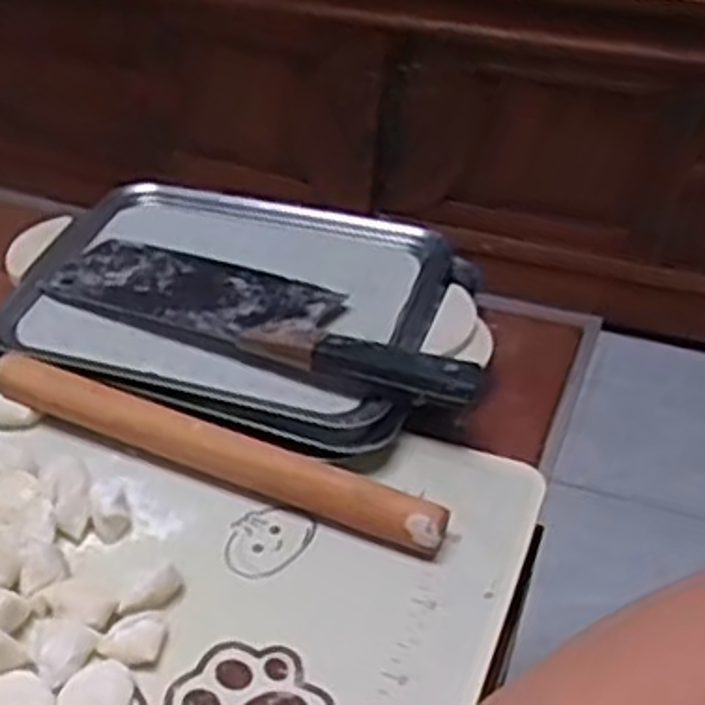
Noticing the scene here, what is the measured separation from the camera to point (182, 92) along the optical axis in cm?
169.2

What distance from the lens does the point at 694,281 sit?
60.54 inches

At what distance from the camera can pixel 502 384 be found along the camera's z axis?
25.79 inches

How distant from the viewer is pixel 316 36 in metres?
1.529

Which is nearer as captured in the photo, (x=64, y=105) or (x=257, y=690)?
(x=257, y=690)

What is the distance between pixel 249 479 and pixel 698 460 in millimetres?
997

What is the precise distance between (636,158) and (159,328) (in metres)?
1.001

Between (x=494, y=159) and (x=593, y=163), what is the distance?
0.139m

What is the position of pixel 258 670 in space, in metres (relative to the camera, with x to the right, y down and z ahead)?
(-0.042, 0.145, 0.465)

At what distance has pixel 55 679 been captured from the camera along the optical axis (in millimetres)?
447

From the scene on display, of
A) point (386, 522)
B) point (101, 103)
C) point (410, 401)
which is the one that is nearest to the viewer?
point (386, 522)

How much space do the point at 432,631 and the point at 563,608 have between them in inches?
26.90

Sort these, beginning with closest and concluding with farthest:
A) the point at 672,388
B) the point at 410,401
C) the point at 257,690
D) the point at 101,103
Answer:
the point at 257,690 → the point at 410,401 → the point at 672,388 → the point at 101,103

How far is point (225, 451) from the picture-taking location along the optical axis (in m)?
0.555

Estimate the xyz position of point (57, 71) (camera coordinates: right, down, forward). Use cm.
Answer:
(-49.3, -46.6, 174.8)

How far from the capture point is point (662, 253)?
153.5 centimetres

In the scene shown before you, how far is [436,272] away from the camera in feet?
2.333

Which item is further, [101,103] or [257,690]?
[101,103]

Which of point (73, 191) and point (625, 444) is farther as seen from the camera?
point (73, 191)

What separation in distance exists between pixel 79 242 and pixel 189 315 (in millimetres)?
128

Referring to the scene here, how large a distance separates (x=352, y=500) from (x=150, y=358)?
160 millimetres

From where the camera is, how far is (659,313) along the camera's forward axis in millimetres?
1572

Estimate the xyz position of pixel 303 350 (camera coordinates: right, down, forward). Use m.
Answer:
(-0.028, -0.001, 0.591)
